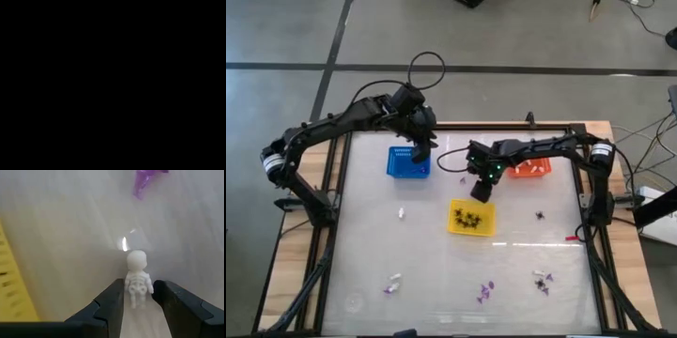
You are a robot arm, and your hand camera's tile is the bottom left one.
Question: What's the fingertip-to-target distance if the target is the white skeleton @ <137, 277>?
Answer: 0.015 m.

